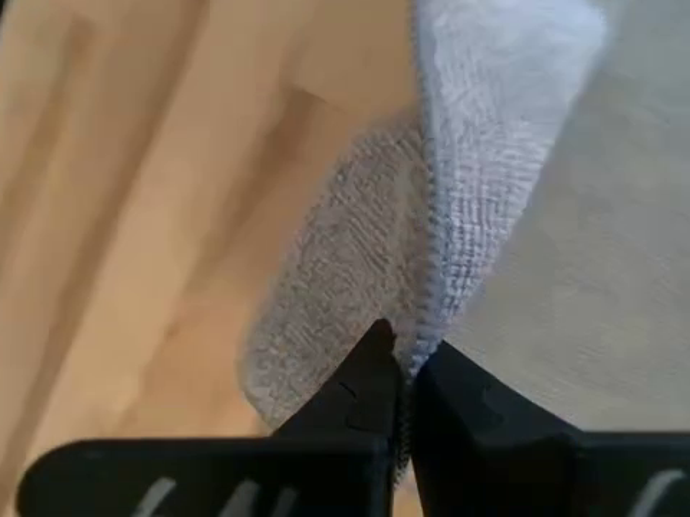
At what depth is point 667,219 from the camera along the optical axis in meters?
0.139

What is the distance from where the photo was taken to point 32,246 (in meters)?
0.205

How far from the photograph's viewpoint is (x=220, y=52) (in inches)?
6.97

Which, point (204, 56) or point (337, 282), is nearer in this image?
point (337, 282)

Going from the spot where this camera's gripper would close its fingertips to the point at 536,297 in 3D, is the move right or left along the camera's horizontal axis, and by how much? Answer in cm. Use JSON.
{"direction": "right", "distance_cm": 5.0}

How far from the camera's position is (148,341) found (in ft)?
0.626

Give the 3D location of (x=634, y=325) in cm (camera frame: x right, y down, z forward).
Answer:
(9.0, 2.1, 14.3)

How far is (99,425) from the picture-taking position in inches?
7.85

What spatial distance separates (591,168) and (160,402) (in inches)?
7.18

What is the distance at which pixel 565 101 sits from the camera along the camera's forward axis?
0.437 feet

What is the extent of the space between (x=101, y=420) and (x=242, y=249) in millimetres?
100

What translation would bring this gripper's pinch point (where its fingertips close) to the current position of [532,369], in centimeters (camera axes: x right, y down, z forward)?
(5.0, 1.8, 4.3)

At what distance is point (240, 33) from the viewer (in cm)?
17.4

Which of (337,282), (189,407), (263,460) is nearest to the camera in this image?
(263,460)

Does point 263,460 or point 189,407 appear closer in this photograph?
point 263,460

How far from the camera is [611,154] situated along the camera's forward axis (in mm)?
143

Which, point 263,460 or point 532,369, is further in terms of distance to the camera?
point 532,369

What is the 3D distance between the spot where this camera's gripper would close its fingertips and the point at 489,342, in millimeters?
59

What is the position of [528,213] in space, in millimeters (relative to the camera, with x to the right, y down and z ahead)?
(59, -15, 150)

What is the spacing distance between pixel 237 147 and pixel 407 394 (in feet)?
0.410

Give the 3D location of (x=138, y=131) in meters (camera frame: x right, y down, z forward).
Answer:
(-0.083, -0.051, 0.188)

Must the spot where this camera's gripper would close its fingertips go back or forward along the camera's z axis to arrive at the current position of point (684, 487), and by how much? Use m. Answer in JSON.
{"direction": "back", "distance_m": 0.074}

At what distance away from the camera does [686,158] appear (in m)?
0.137

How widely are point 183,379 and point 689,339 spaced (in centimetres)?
17.8

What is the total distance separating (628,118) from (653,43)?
0.023 meters

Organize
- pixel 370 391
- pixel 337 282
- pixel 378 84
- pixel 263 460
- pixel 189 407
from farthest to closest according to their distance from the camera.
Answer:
pixel 189 407 → pixel 378 84 → pixel 337 282 → pixel 370 391 → pixel 263 460

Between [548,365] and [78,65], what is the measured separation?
0.217 m
